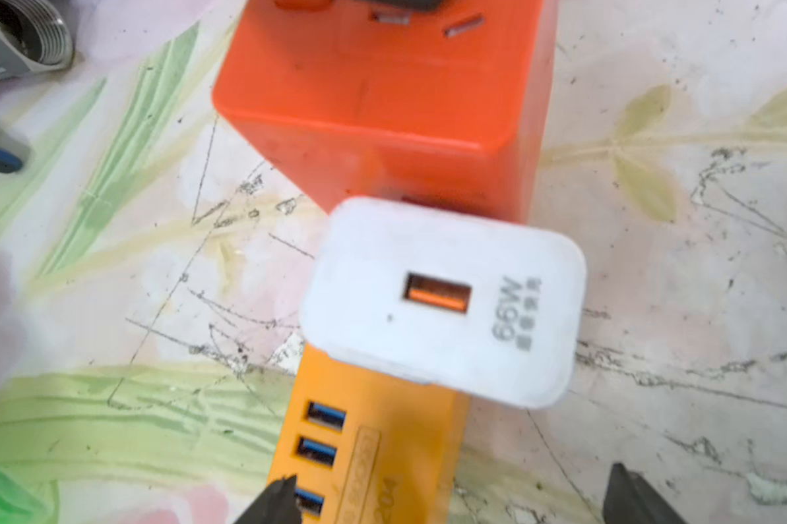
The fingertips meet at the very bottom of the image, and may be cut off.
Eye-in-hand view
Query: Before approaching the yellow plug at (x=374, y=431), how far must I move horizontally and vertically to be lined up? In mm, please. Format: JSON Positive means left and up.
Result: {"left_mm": 19, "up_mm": 1}
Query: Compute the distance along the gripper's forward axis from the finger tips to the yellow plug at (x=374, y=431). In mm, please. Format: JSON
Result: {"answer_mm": 17}
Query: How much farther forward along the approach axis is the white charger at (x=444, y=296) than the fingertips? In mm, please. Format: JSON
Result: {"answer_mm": 8}
